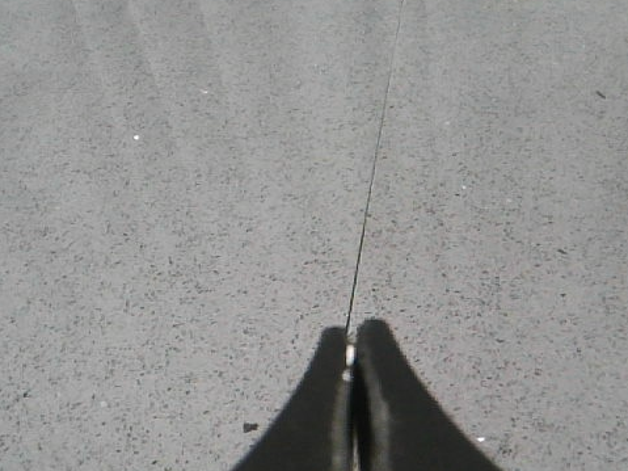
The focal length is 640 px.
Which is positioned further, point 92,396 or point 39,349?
point 39,349

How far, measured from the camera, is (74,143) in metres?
0.518

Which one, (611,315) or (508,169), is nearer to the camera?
(611,315)

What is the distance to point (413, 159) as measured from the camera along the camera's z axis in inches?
18.26

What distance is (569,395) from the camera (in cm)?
32.5

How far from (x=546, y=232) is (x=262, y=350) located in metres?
0.190

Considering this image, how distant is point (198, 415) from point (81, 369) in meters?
0.076

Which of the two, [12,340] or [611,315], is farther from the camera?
[12,340]

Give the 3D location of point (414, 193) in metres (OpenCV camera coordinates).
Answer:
(0.069, -0.029, 0.438)

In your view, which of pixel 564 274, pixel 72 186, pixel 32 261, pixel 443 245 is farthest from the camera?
pixel 72 186

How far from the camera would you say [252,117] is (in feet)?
1.707

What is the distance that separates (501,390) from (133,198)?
11.07 inches

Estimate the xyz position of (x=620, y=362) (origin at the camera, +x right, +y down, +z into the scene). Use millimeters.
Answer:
(159, 66, 334)

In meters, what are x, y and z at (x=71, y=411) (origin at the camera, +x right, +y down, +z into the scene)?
(-0.126, 0.091, 0.353)

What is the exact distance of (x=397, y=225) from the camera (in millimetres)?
420

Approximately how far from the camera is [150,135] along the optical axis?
51.7 centimetres

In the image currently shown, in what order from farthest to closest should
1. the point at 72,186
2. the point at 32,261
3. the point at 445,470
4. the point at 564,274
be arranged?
1. the point at 72,186
2. the point at 32,261
3. the point at 564,274
4. the point at 445,470

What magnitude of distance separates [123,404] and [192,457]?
51 mm

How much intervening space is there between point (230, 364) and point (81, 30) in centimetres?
43.9

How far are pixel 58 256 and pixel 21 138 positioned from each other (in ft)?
0.493

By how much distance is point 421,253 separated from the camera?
40.1 centimetres

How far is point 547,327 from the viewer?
353 mm

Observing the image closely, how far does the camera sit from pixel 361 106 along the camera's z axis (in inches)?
20.29
